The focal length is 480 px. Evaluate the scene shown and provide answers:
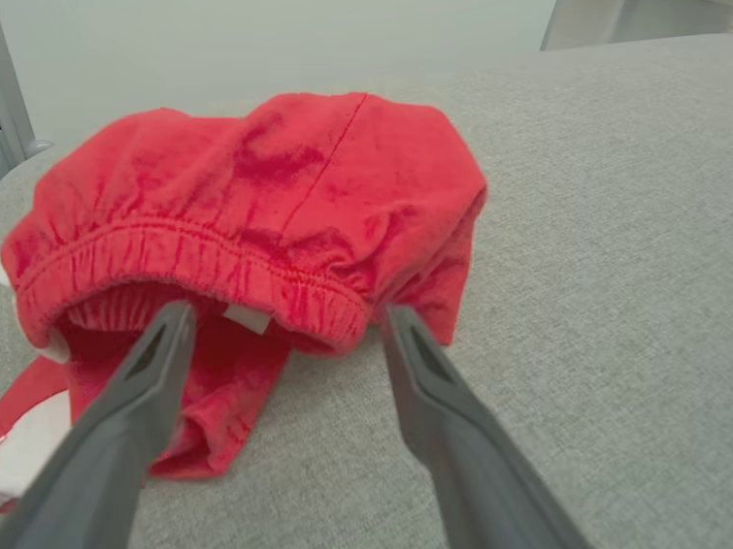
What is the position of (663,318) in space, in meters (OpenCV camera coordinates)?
(0.125, 0.019, 0.232)

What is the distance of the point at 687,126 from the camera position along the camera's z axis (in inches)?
16.09

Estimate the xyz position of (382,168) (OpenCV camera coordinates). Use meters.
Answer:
(0.005, -0.037, 0.171)

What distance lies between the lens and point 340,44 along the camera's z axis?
751 mm

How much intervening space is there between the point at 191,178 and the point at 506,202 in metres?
0.20

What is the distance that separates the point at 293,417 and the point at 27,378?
11.5 centimetres

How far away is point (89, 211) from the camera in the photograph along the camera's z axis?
126 millimetres

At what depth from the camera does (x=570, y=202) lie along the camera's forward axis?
0.30 metres

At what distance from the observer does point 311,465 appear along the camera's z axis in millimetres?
159

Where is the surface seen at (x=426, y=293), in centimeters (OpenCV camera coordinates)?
(2.1, 0.7, 18.1)

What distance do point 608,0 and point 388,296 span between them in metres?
3.64

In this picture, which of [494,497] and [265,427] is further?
[265,427]

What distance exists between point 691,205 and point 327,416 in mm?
258

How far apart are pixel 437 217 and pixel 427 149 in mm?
33

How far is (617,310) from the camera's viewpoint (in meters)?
0.23

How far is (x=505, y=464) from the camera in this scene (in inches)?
2.91

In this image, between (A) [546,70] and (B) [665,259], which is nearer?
(B) [665,259]

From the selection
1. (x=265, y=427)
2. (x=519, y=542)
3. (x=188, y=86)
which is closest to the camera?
(x=519, y=542)

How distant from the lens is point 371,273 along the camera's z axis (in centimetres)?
15.5

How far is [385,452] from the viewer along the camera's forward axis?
164 mm

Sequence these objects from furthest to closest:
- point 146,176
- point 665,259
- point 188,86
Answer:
point 188,86 → point 665,259 → point 146,176

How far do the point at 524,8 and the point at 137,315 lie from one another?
3.409ft

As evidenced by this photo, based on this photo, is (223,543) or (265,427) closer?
(223,543)
